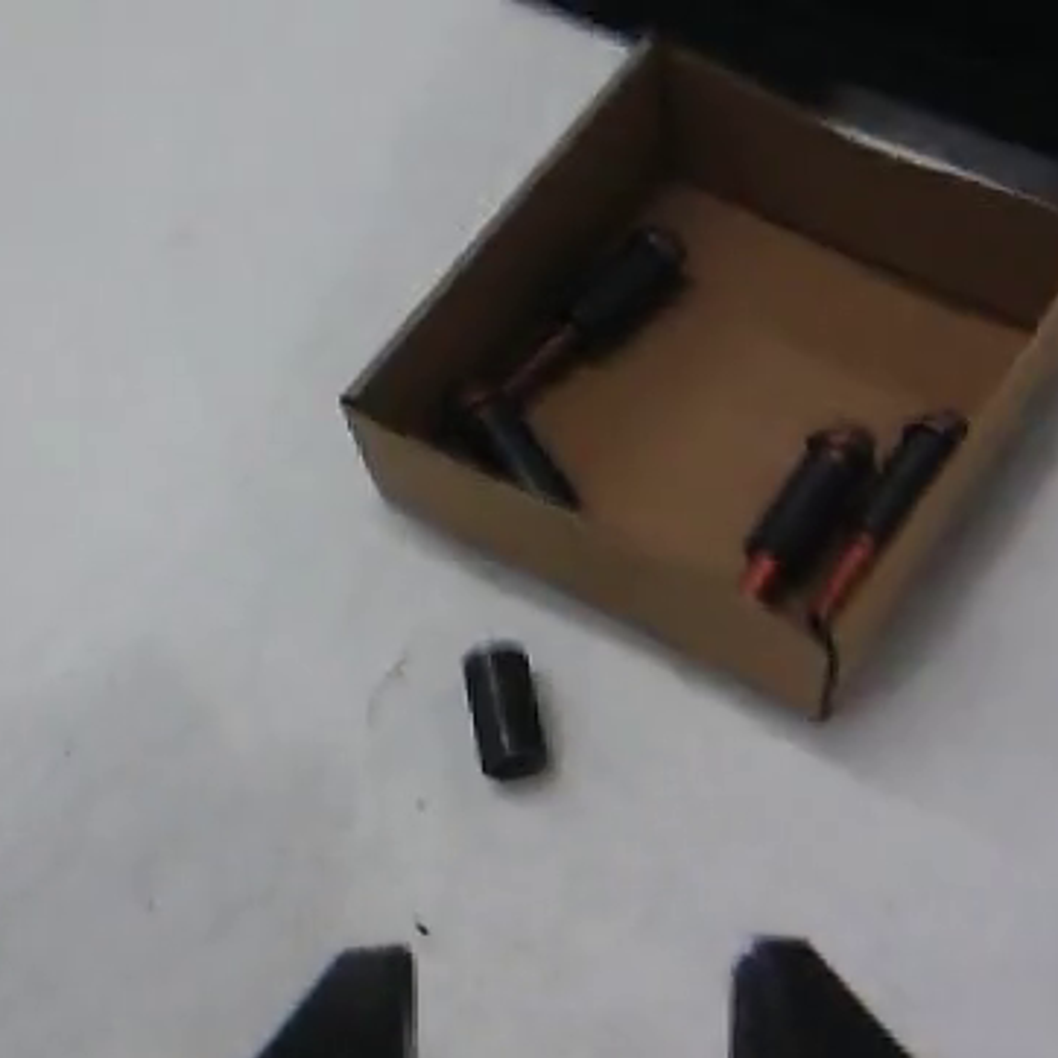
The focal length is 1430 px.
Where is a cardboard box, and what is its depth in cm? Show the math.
Pixel: (875, 290)
Edges: (595, 604), (833, 132)
Apparent span = sqrt((833 - 595)**2 + (604 - 132)**2) = 529 px
True span ~ 14.7 cm
Distance = focal length * true span / apparent span = 1430 * 14.7 / 529 = 39.7 cm
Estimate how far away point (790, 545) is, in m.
0.367
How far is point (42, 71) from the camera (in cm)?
47.8
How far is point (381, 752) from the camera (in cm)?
38.0
